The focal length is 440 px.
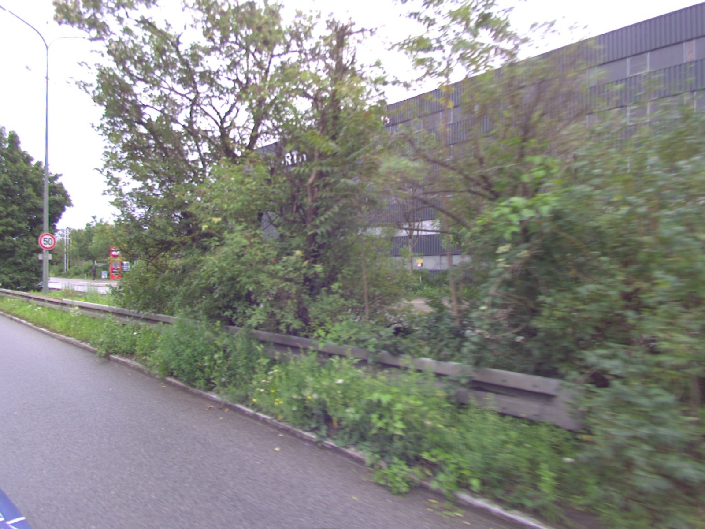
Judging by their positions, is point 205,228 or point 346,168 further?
point 205,228

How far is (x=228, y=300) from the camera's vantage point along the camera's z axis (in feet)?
18.3

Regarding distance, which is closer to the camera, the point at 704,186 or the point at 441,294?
the point at 704,186

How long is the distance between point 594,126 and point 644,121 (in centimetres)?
32

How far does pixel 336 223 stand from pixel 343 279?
0.70m

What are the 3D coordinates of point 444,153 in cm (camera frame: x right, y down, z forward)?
(85, -100, 413)

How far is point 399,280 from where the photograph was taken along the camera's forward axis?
5.78 m

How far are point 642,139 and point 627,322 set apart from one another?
140cm

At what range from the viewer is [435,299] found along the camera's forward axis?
516 centimetres

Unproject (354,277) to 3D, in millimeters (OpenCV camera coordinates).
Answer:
(13, 137, 4900)

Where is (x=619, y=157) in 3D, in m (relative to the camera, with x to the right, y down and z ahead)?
(1.90, -0.74, 3.23)

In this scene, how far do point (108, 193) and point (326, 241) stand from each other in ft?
14.5

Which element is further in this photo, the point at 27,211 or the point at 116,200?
the point at 27,211

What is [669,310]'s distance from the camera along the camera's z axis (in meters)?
2.66

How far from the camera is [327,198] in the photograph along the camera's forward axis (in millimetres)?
5463

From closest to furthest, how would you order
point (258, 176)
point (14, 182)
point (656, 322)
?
point (656, 322) < point (258, 176) < point (14, 182)

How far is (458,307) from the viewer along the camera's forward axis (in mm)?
4678

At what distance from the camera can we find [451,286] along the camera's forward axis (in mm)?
4917

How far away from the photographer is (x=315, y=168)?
484cm

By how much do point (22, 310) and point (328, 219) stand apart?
1188cm

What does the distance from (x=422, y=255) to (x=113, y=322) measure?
18.5 feet

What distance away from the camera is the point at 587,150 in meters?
2.89

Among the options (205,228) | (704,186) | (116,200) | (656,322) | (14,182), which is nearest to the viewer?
(656,322)
